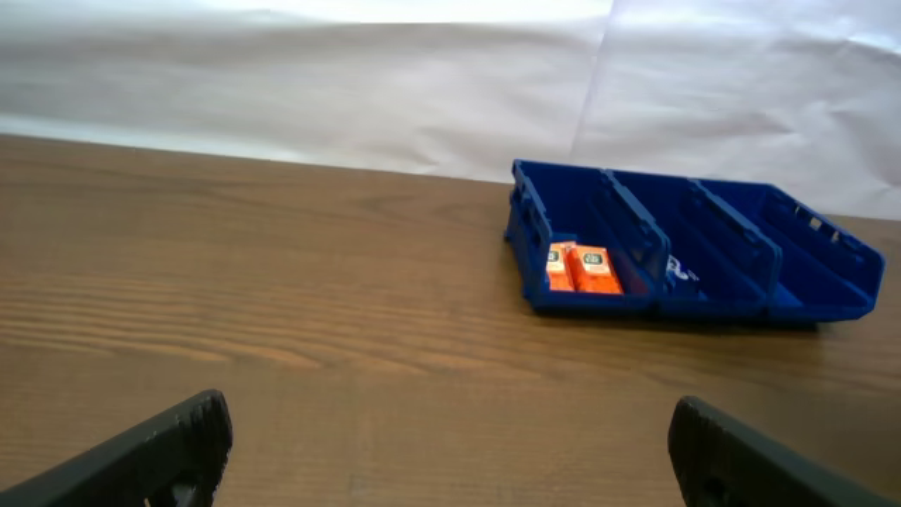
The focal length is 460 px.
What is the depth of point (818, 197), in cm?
64.7
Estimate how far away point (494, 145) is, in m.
0.593
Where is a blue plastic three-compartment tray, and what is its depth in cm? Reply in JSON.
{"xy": [765, 240], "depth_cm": 38.1}
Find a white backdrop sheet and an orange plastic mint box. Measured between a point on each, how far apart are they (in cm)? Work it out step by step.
White backdrop sheet: at (734, 90), depth ≈ 56.1 cm
Orange plastic mint box: at (593, 272), depth ≈ 40.0 cm
Gap across the image ≈ 31.8 cm
Depth gap = 56.1 - 40.0 = 16.1 cm
Straight-line distance = sqrt(gap across the image^2 + depth gap^2) = sqrt(31.8^2 + 16.1^2) = 35.6 cm
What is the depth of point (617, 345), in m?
0.371
